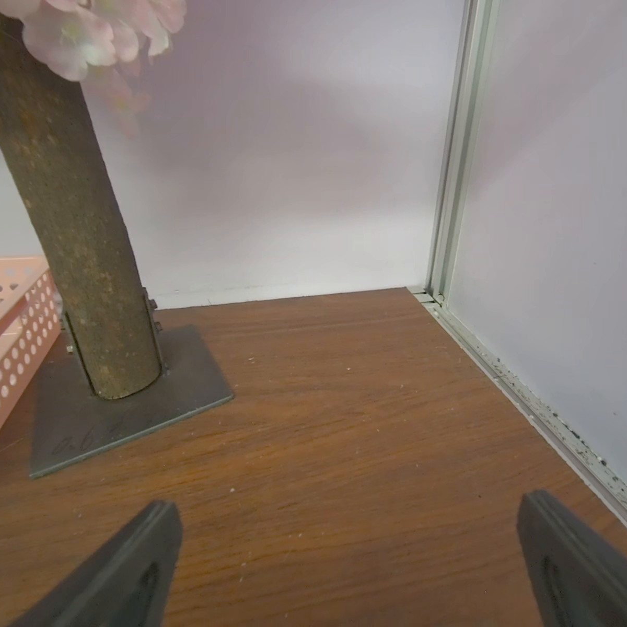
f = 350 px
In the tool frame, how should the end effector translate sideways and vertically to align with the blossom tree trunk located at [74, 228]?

left: 7.1 inches / up: 1.2 inches

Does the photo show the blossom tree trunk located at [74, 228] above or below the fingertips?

above

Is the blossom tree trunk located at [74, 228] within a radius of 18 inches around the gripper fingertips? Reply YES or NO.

YES

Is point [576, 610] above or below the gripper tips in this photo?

below

